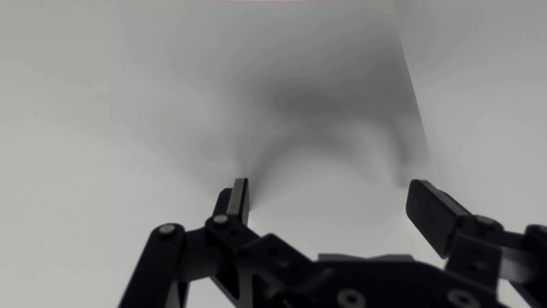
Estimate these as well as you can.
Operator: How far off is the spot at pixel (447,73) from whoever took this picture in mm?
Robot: 268
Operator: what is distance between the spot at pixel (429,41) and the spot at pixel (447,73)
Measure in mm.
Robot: 36
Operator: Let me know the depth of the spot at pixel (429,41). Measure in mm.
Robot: 277
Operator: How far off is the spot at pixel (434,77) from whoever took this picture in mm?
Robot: 267
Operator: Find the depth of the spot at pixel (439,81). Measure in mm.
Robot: 266
